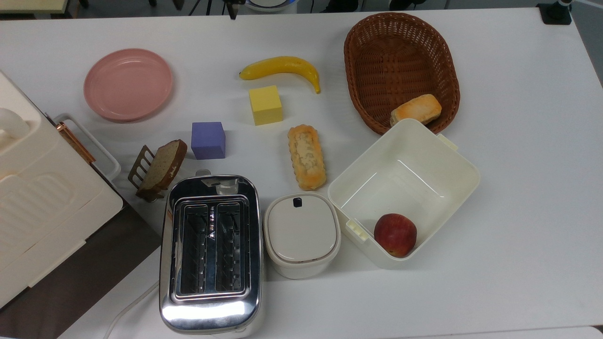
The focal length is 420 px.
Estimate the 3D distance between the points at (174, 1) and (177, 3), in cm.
0.7
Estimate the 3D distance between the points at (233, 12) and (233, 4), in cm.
2.1
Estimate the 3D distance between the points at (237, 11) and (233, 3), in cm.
2.2
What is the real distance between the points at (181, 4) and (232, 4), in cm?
10.4
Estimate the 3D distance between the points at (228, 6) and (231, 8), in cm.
0.8
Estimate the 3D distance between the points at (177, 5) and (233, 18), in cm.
9.3
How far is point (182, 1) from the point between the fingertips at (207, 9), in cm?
4.3
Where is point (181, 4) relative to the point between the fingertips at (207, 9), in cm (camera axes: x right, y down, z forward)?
-4.2, -0.7, -0.1
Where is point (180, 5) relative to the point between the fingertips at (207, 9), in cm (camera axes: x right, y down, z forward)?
-4.3, -0.6, -0.1
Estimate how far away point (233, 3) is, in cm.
64.6
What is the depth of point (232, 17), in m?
0.677
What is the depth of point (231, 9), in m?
0.659
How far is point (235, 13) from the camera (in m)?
0.671
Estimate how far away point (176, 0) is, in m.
0.671
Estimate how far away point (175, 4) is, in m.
0.679
